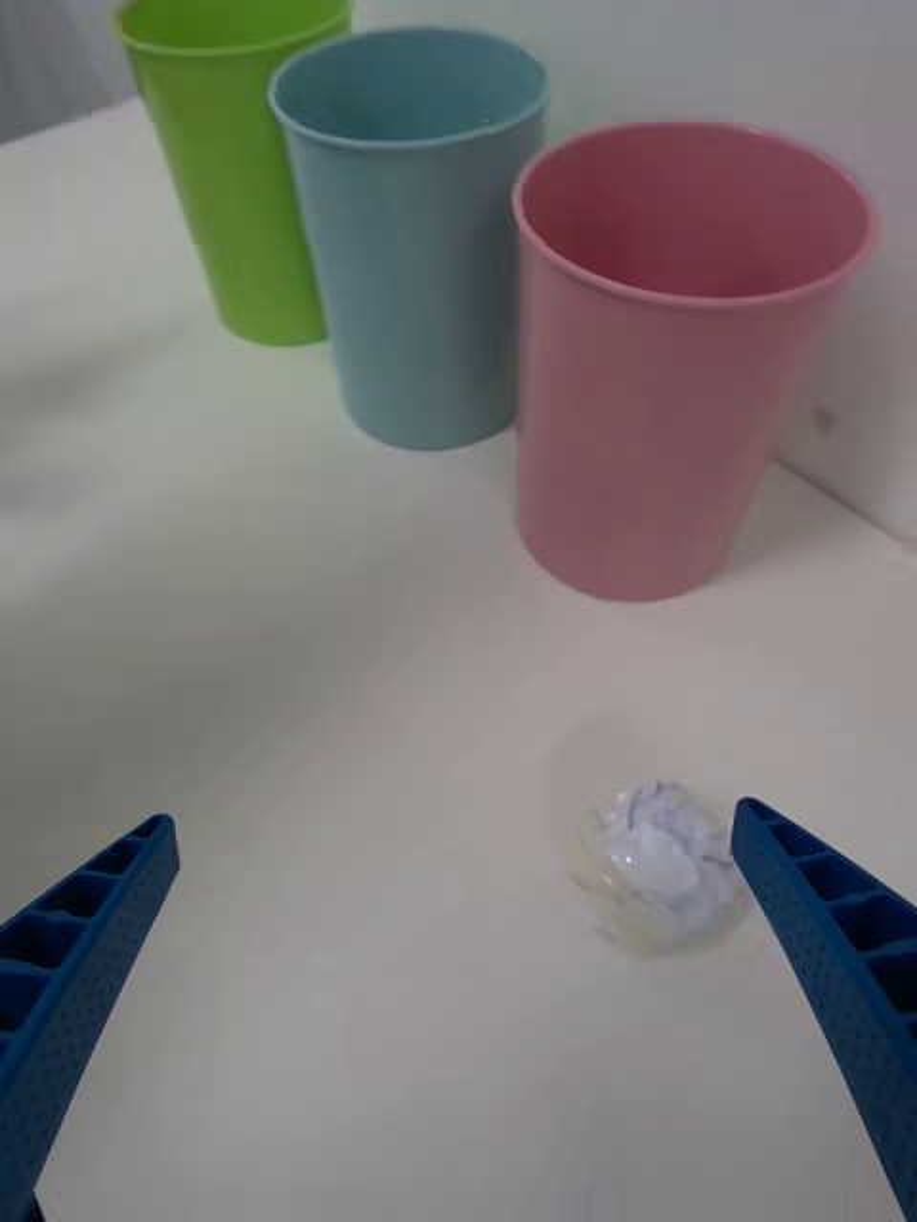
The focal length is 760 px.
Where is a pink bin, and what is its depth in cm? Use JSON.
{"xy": [669, 316], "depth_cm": 30.5}
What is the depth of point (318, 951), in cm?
37.5
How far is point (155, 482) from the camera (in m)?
0.561
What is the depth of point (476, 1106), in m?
0.335
